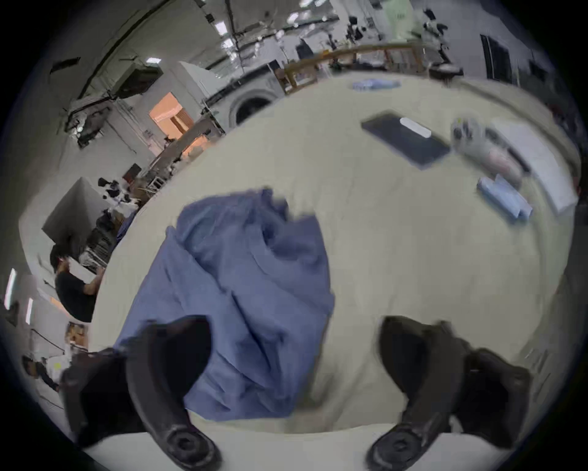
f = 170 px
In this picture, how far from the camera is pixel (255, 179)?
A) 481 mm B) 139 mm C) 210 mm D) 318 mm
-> D)
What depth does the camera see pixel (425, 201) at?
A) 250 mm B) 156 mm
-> B)
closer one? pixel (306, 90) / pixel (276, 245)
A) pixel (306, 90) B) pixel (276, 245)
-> B)
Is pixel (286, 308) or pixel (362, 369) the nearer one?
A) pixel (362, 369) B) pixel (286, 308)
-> A)
